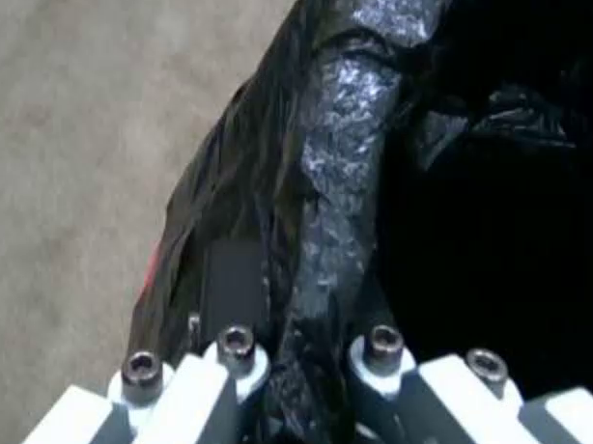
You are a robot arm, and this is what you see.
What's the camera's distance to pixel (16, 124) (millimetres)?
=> 591
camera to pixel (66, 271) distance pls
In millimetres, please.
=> 506
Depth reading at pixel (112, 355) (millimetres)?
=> 475
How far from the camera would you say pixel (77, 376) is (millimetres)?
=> 450
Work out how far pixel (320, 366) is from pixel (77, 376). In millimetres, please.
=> 431
